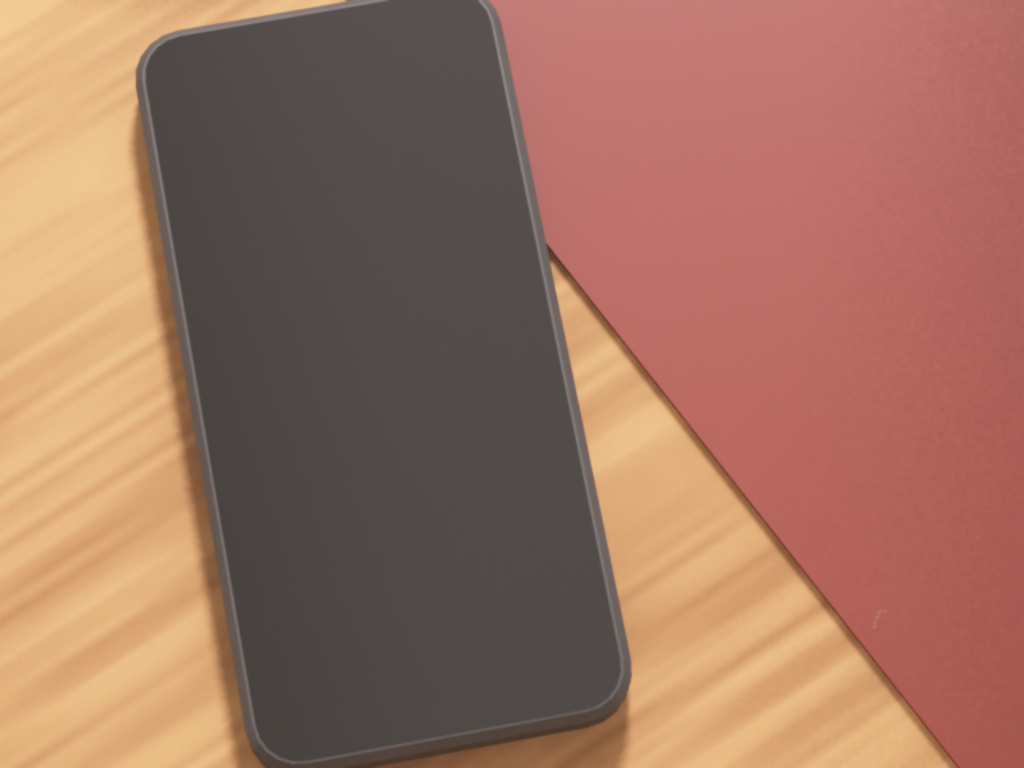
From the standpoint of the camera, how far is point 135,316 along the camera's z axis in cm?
66.9

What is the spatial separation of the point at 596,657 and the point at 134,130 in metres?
0.135

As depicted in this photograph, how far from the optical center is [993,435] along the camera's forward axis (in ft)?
2.170

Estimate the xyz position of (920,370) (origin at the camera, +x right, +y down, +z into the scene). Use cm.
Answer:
(7.5, -0.2, 66.5)

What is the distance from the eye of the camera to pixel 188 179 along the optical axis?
666 millimetres

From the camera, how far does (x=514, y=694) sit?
0.638 meters

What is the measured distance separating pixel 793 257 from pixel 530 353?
54 mm

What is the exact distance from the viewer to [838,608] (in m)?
0.651

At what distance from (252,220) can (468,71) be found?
4.9cm

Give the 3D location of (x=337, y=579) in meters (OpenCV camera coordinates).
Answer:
(-0.031, 0.035, 0.644)

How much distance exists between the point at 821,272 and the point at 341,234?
3.51 inches

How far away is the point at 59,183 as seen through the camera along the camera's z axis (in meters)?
0.676

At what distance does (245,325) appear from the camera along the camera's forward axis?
658mm

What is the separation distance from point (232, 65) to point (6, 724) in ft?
0.423

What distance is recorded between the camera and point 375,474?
650 millimetres

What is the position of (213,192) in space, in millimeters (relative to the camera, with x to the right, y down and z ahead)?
(-55, -35, 666)

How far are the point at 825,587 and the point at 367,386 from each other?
3.55 inches

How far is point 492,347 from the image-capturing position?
0.657m
